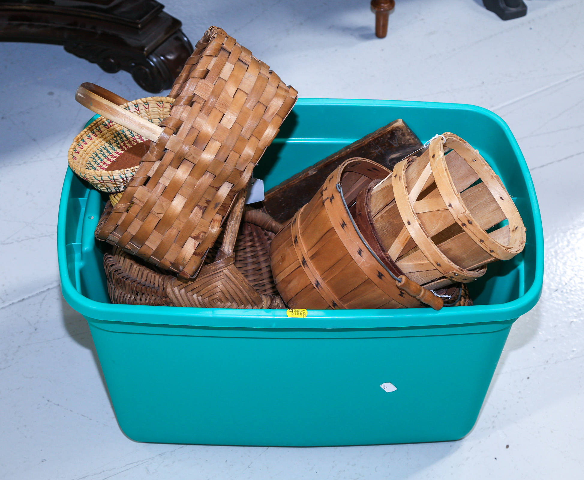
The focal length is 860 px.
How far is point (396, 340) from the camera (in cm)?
105.1
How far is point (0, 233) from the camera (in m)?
1.539
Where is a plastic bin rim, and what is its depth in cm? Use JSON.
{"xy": [316, 315], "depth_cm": 100.1}
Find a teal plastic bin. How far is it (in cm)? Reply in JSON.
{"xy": [317, 347], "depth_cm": 105.9}
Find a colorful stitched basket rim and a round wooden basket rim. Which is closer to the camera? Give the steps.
Colorful stitched basket rim: pixel (112, 145), depth ≈ 124.8 cm
Round wooden basket rim: pixel (347, 238), depth ≈ 104.1 cm
Comparison: 104.1 < 124.8
Closer to the camera: round wooden basket rim
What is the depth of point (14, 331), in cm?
140.7
